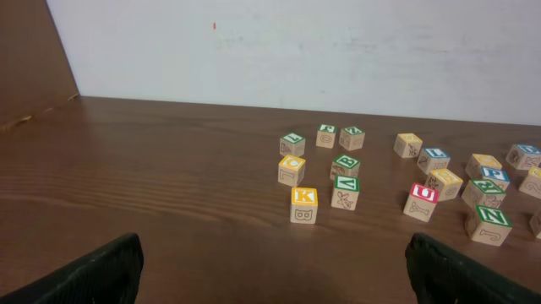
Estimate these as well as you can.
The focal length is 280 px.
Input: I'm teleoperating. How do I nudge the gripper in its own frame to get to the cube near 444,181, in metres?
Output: Move the gripper 0.223m right, 0.117m down and 0.231m forward.
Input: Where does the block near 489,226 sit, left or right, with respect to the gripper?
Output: Easy: right.
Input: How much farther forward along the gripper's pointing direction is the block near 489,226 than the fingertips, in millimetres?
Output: The block near 489,226: 157mm.
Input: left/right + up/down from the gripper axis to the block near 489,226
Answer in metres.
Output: Move 0.233m right and 0.129m down.
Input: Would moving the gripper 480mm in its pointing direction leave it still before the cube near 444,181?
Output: no
